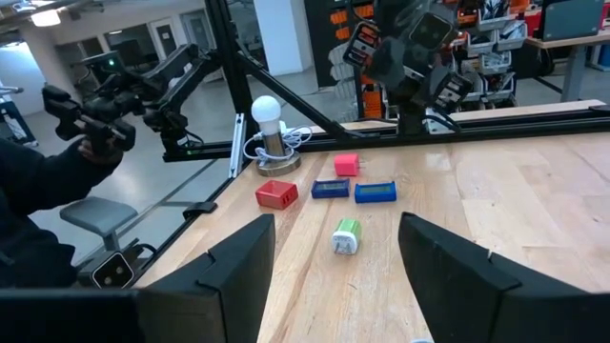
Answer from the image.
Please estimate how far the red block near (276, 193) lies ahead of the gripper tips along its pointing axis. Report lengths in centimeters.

36.0 centimeters.

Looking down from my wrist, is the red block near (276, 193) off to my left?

Yes.

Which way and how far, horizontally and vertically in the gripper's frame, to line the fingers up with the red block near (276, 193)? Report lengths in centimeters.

5.9 centimeters to the left; 15.0 centimeters down.

